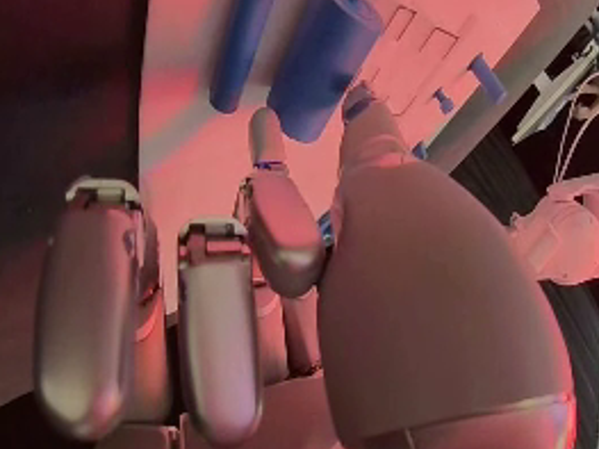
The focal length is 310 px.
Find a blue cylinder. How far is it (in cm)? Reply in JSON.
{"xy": [338, 30], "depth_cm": 11.4}
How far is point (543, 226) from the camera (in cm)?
33.1
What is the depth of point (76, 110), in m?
0.093
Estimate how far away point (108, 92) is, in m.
0.099
